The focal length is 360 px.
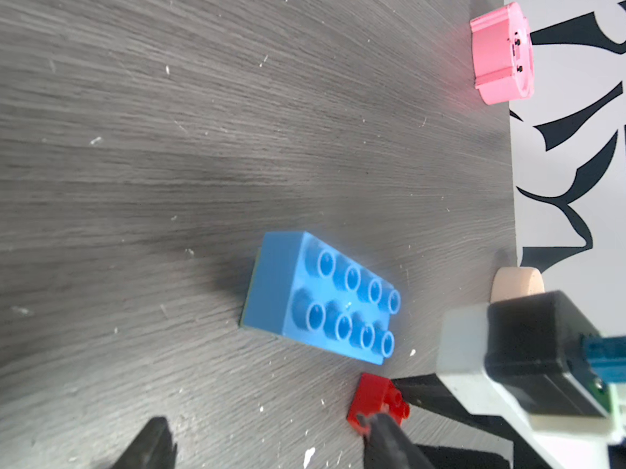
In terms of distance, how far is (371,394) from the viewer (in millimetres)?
234

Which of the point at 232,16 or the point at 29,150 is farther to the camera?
the point at 232,16

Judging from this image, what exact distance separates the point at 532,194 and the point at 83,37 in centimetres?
69.1

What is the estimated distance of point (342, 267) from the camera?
0.13 metres

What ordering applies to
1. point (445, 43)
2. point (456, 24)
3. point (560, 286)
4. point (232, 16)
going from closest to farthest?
1. point (232, 16)
2. point (445, 43)
3. point (456, 24)
4. point (560, 286)

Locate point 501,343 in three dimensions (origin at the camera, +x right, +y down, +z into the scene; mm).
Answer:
(65, 36, 139)

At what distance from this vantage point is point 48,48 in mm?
105

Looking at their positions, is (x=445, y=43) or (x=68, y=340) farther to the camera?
(x=445, y=43)

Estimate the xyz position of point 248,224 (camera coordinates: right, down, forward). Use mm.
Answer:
(-32, -4, 171)

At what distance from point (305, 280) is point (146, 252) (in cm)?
6.3

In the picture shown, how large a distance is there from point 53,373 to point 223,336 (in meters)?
0.07

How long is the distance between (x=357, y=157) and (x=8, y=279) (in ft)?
0.68

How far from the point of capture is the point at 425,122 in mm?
347

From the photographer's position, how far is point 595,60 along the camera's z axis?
60.2 cm

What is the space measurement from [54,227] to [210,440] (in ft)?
0.34

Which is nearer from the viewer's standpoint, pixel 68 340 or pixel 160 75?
pixel 68 340

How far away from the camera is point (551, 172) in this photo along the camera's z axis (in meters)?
0.64

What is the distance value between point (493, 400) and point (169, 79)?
169 millimetres

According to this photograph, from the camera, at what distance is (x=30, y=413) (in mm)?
98

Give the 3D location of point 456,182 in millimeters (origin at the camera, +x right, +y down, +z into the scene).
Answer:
(147, -51, 406)

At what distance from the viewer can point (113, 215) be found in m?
0.12

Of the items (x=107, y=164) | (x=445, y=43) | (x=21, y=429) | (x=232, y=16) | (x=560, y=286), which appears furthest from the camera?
(x=560, y=286)

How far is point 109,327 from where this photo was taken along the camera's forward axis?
11.8cm
